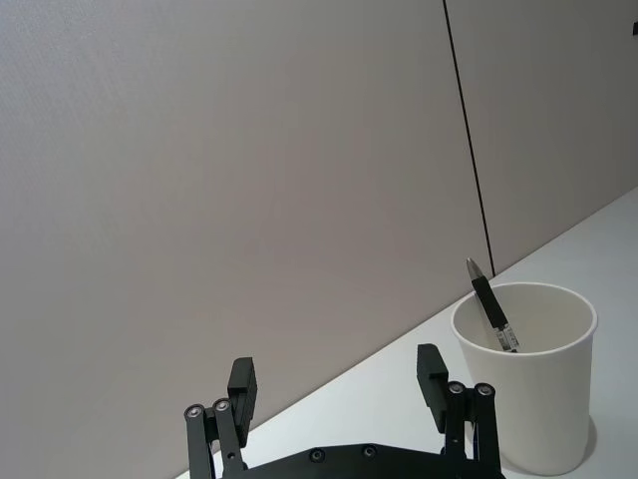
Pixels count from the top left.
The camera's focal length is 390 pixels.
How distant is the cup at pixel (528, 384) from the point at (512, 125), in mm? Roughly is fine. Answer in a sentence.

The distance is about 395 mm.

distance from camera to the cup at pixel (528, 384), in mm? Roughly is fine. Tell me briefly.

Roughly 240 mm from the viewpoint.

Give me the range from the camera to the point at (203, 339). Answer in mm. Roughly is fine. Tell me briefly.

365 mm, roughly.

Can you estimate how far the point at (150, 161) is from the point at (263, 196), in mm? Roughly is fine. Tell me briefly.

Looks like 104 mm.

